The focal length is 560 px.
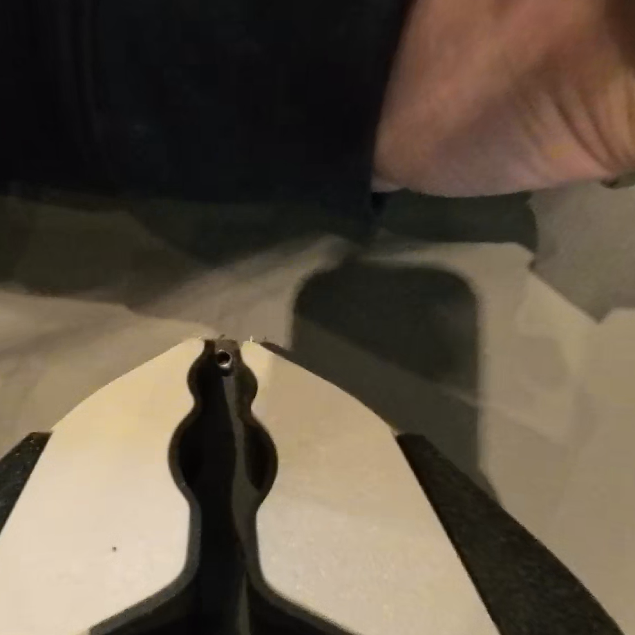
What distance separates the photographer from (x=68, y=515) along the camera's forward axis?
7.1 cm

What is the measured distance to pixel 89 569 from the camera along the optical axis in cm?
6.3

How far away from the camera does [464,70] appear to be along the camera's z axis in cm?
9.7

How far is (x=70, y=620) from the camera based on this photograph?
0.057 meters

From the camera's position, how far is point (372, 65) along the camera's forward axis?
0.331ft

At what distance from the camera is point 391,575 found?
0.069 meters

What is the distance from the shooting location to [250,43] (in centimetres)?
10.7

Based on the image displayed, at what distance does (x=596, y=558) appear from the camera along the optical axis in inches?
5.38

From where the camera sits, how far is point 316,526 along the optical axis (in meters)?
0.075
